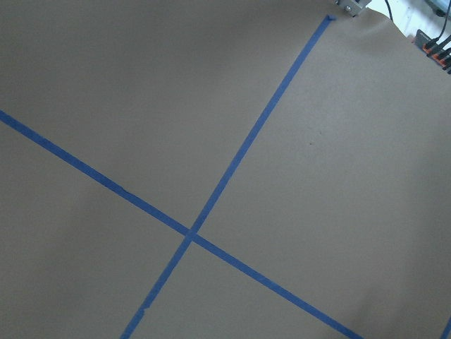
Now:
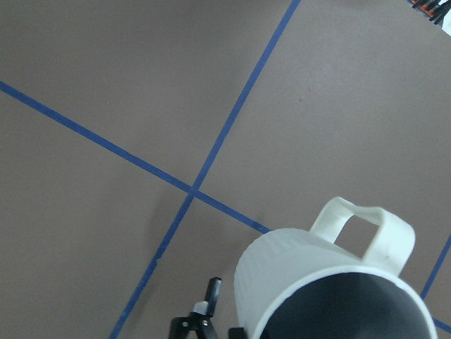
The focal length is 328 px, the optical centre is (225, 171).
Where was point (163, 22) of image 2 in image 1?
[173, 54]
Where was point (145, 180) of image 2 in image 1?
[140, 220]
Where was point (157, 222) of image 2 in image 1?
[149, 267]
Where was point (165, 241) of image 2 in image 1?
[157, 289]
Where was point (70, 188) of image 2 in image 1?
[56, 224]
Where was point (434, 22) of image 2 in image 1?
[447, 72]
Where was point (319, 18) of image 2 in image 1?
[334, 61]
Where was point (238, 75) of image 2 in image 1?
[247, 114]
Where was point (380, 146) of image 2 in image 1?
[392, 196]
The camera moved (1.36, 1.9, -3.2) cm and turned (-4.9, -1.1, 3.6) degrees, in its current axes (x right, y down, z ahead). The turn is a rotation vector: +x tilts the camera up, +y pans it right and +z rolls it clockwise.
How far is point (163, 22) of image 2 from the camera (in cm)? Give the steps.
Match in image 1: (173, 54)
Lens distortion: small
With the camera's turn undone = (173, 54) rotated by (4.9, 1.1, -3.6) degrees = (169, 25)
Disparity in x = 169 - 163 = 6 px, too small to triangulate
Depth by eye ≈ 43.4 cm
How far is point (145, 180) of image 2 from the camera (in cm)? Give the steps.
Match in image 1: (140, 220)
Lens distortion: small
With the camera's turn undone = (140, 220) rotated by (4.9, 1.1, -3.6) degrees = (150, 196)
Disparity in y = 196 - 180 = 16 px
Pixels from centre = 196 - 171 = 25 px
Depth = (focal length * move down - pixels from centre * move ahead) / disparity = (328 * 1.9 - 25 * (-3.2)) / 16 = (623.2 - (-80)) / 16 = 703.2 / 16 = 44.0 cm
